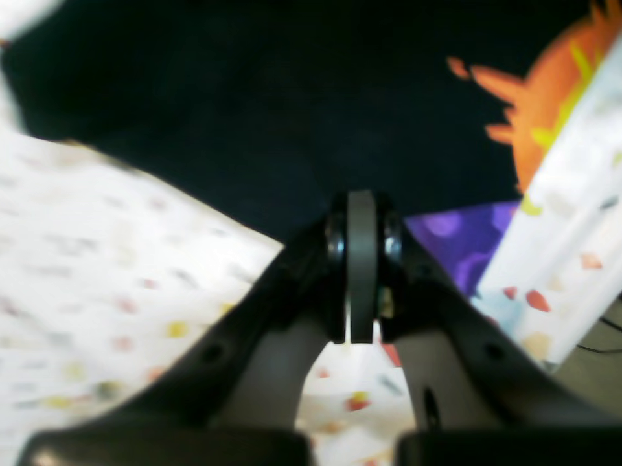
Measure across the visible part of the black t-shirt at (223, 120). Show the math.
True size ≈ 25.2 cm
Opposite edges: (23, 120), (502, 120)
Apparent size = 502 − 23 = 479 px
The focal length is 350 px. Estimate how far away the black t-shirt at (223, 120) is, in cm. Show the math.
Depth = focal length × true size ÷ apparent size = 350 × 25.2 ÷ 479 = 18.4 cm
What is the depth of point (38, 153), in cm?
19.1
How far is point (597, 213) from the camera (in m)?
0.153
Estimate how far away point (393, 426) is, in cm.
18.0
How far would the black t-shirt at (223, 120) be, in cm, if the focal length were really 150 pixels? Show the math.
Depth = focal length × true size ÷ apparent size = 150 × 25.2 ÷ 479 = 7.9 cm
